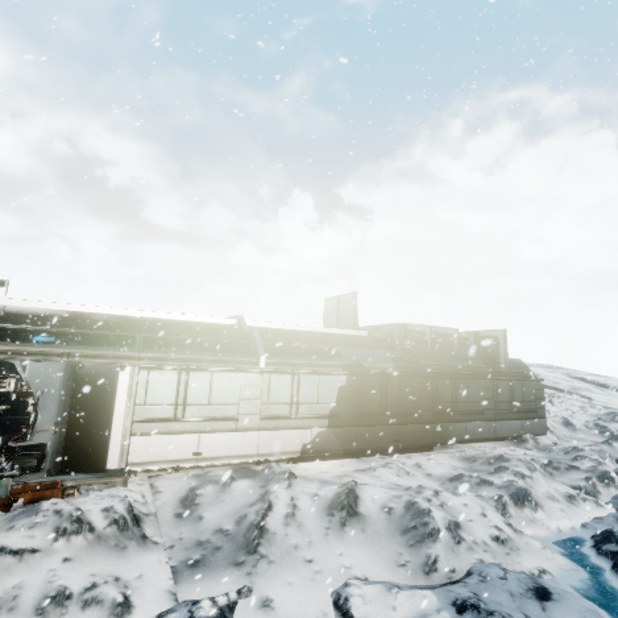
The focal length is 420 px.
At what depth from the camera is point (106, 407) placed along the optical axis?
11780 mm

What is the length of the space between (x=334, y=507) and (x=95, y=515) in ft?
16.1

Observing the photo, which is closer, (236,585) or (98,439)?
(236,585)

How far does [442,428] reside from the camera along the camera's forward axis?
16.8 m

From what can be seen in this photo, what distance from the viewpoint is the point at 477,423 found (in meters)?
17.7

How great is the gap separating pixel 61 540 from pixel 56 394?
4053mm

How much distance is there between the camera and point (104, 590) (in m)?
7.16

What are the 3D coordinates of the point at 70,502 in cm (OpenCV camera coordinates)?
(-470, 384, 895)

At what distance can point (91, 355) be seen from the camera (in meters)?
12.0

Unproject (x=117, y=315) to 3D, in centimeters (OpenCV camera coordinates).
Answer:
(-636, 22, 1460)

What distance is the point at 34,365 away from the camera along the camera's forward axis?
1048 centimetres

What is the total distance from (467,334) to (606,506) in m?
10.0

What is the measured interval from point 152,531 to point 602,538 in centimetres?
1057

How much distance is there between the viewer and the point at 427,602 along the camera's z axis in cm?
750

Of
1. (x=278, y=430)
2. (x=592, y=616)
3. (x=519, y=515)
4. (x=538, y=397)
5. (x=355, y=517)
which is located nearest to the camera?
(x=592, y=616)

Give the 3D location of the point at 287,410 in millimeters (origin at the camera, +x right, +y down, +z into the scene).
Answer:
(-633, 3280, 13945)

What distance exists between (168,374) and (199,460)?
262 cm

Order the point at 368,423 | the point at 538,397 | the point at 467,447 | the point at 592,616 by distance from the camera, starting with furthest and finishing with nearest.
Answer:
the point at 538,397 → the point at 467,447 → the point at 368,423 → the point at 592,616

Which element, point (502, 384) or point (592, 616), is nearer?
point (592, 616)

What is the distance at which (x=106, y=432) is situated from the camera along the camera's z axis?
1173cm

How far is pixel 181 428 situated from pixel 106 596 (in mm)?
5465

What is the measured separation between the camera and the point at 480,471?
46.3 ft

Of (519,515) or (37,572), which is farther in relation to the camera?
(519,515)
